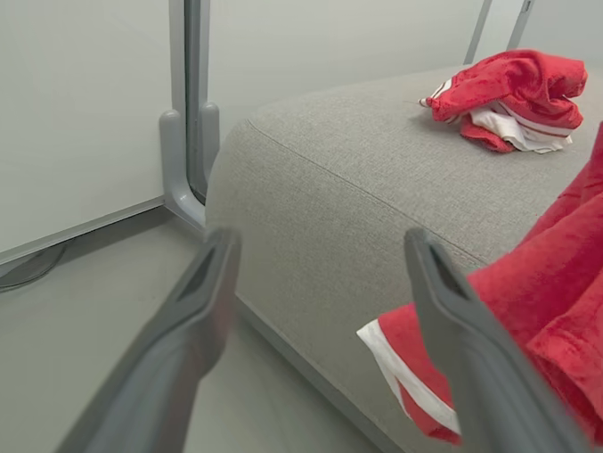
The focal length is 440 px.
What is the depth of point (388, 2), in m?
1.03
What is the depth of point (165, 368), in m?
0.07
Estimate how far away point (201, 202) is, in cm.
80.5
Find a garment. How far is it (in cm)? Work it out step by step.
Pixel: (509, 94)
Edges: (422, 99), (571, 102)
Apparent size = sqrt((571 - 422)^2 + (102 - 99)^2) = 149 px
Physical size: about 14.7 cm
Distance from the camera = focal length * physical size / apparent size = 440 * 14.7 / 149 = 43.4 cm
